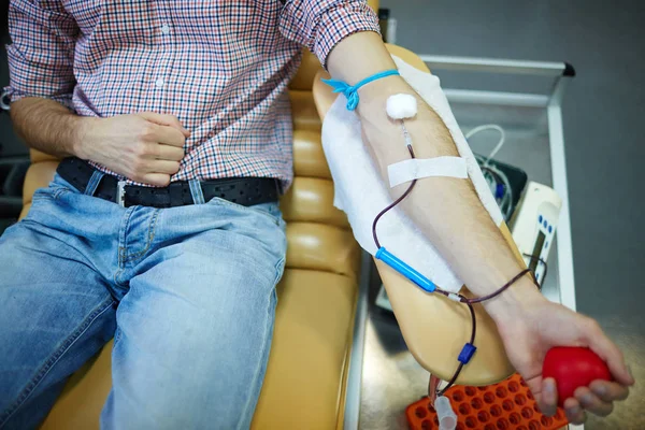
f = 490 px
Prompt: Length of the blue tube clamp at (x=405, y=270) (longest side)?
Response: Around 0.072 meters

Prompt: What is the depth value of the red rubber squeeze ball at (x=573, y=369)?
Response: Around 0.420 meters

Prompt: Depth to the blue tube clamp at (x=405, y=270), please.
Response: Around 0.514 meters

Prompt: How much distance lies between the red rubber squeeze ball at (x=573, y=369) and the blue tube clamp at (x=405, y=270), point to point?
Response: Around 0.174 meters

